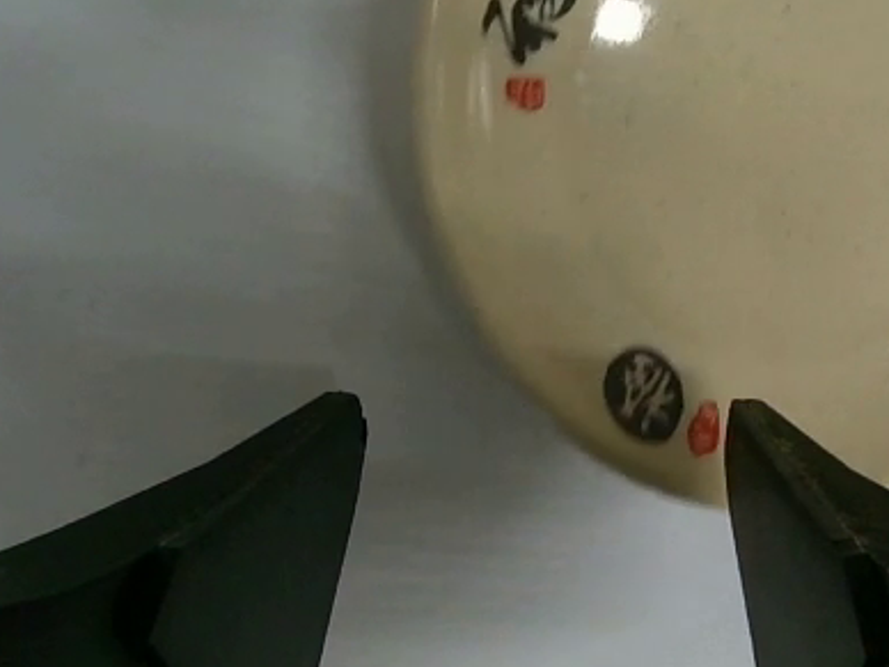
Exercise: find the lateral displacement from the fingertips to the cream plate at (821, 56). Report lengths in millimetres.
For the cream plate at (821, 56): 49 mm right.
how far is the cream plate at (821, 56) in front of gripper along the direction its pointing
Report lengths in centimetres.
Around 5.5 cm forward.
